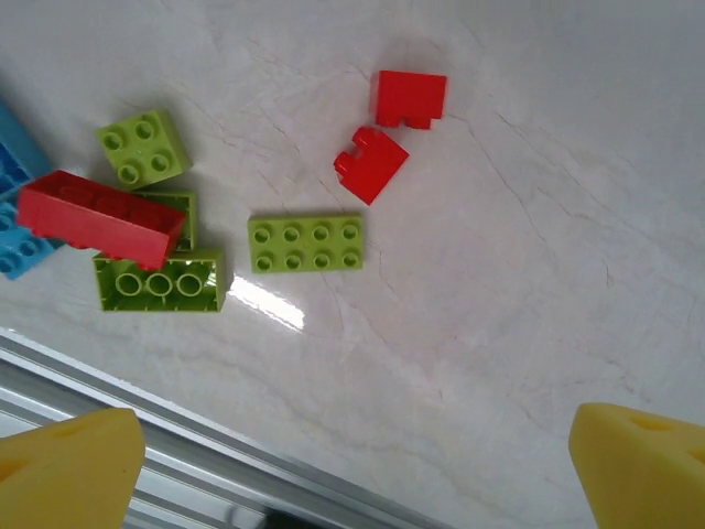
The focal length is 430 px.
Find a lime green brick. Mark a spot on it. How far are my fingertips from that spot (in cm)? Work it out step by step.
Where the fingertips would meet: at (354, 429), depth ≈ 9.3 cm
Lime green brick: at (143, 146), depth ≈ 20.8 cm
Ahead = object depth − fingertip depth = 20.8 − 9.3 = 11.5 cm
Right of the fingertips ≈ -10.0 cm
Down from the fingertips ≈ -9.3 cm
Total distance = √(ahead² + right² + down²) = √(11.5² + (-10.0)² + (-9.3)²) = 17.9 cm
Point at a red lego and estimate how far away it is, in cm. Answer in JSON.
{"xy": [64, 206], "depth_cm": 18.8}
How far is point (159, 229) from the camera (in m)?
0.200
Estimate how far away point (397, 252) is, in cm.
25.8
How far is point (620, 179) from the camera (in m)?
0.253
